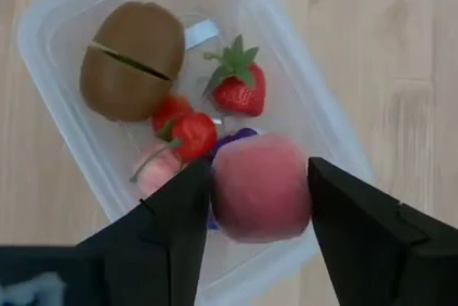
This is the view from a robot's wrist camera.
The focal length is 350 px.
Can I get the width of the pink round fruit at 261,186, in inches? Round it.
1 inch
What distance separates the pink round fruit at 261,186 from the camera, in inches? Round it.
4 inches
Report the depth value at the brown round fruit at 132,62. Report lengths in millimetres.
172 millimetres
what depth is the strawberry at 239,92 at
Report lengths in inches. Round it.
8 inches
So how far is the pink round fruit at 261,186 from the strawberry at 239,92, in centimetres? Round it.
11 centimetres
